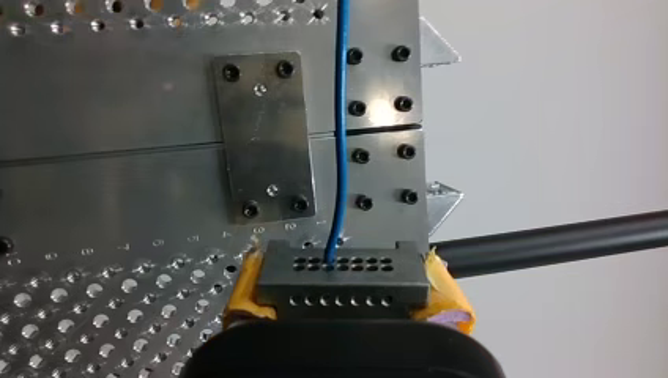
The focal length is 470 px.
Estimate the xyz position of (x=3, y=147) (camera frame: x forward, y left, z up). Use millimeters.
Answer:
(261, 182, 30)

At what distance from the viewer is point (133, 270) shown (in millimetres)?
288

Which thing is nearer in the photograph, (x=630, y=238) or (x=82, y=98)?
(x=82, y=98)

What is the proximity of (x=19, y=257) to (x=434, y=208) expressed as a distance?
0.853 ft

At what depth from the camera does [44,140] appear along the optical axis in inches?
10.40

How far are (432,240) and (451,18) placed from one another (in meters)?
0.16

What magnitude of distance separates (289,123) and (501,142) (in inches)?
6.49

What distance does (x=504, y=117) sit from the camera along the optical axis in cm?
34.6

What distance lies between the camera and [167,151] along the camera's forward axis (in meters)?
0.28

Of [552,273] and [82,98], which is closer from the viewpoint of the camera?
[82,98]

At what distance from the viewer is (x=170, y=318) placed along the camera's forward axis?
298 mm

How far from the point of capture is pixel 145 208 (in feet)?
0.92

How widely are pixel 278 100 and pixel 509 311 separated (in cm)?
24.5

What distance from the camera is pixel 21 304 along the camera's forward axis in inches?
10.98

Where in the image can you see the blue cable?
(342,118)

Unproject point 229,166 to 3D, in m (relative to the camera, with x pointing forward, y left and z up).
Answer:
(0.282, 0.064, 0.022)

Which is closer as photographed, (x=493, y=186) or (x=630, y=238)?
(x=493, y=186)

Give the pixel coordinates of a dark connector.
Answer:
(339, 293)

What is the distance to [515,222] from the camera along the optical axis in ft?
1.22
